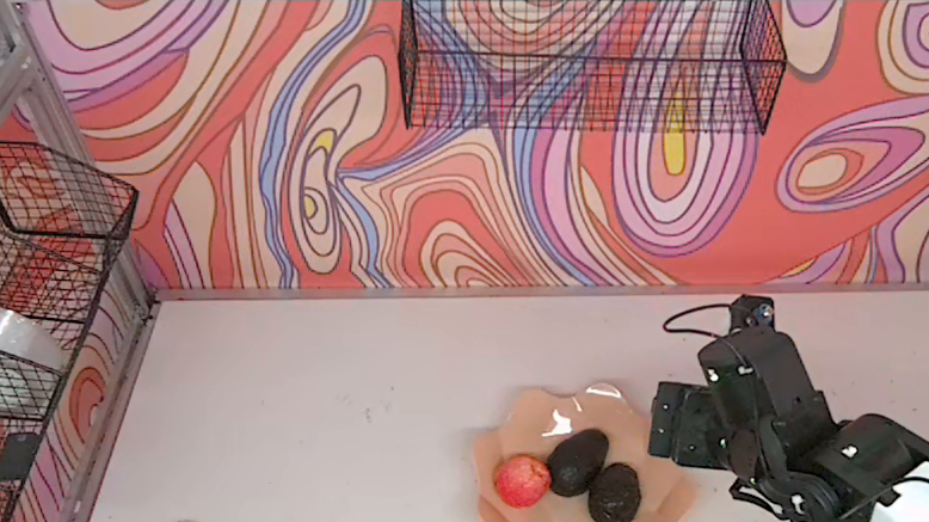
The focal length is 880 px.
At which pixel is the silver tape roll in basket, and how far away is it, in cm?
(17, 347), 75.5 cm
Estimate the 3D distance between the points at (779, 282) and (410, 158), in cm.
56.2
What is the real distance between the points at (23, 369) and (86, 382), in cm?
44.4
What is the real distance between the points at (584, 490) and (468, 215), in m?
0.42
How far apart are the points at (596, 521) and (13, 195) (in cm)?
75.1
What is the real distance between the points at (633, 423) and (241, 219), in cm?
59.2
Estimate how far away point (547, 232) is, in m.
1.21
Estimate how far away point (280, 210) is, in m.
1.17
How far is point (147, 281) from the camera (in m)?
1.24
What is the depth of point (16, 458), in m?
0.75
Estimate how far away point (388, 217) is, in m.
1.18
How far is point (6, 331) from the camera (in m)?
0.75
